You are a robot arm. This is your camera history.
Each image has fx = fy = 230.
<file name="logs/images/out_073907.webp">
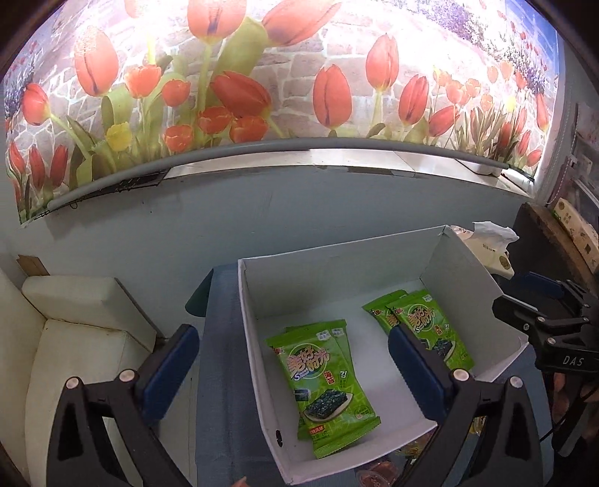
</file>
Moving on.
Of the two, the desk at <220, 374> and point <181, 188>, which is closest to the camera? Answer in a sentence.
It's the desk at <220, 374>.
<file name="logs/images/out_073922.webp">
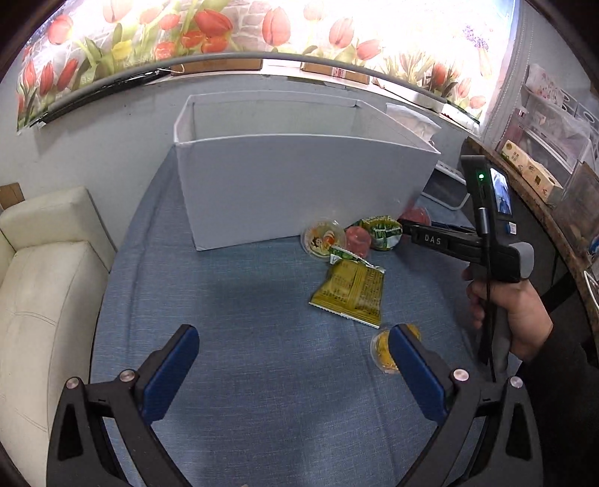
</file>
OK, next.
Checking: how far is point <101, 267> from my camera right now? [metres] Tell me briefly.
Roughly 0.596 m from the viewpoint.
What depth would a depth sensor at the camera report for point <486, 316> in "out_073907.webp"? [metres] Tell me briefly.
Around 0.217 m.
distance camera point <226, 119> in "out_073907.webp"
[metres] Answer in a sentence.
It's about 0.273 m away.
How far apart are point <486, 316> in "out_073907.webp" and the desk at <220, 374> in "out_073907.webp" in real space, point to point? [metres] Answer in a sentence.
It comes to 0.354 m.
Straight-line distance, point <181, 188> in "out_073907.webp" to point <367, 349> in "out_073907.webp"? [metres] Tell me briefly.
Best guess: 0.404 m.
